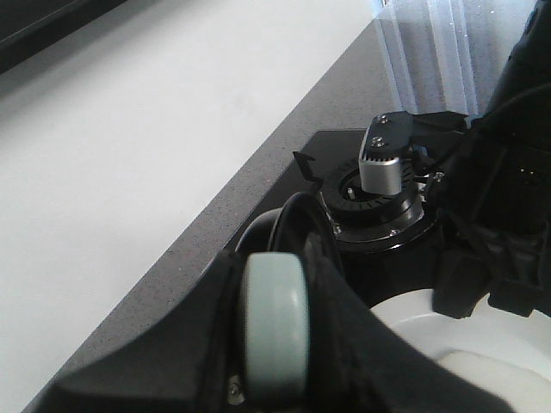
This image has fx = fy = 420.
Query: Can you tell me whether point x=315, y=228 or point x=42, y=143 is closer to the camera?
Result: Point x=315, y=228.
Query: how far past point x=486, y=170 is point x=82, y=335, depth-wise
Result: Approx. 28.8 centimetres.
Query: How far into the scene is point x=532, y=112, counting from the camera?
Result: Approx. 22.2 centimetres.
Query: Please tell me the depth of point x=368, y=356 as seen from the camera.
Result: Approx. 7.0 centimetres.
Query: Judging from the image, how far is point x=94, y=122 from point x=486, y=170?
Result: Approx. 44.4 centimetres.
